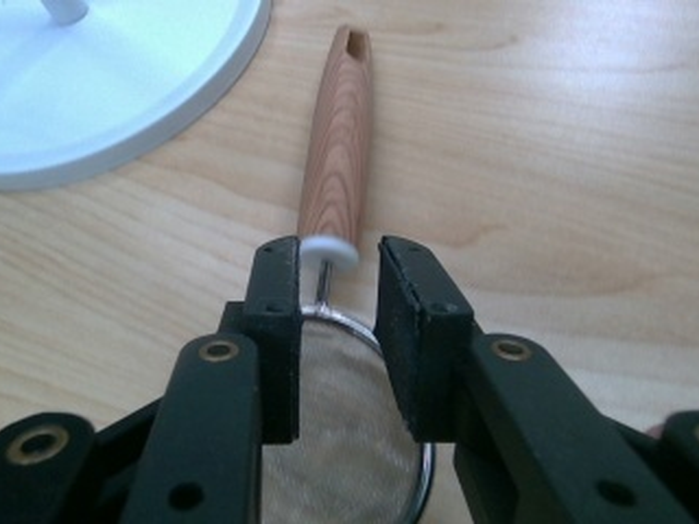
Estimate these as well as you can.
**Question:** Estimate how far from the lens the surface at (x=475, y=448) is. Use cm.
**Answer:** 8 cm

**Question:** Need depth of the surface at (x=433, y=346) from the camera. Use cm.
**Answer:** 8 cm

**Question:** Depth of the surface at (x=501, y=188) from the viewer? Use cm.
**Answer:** 18 cm

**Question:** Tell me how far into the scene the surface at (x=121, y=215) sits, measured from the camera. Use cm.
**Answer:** 19 cm

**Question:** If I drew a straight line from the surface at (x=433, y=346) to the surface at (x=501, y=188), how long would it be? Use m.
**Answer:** 0.12 m

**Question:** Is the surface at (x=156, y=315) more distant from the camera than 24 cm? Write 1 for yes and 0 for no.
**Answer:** 0

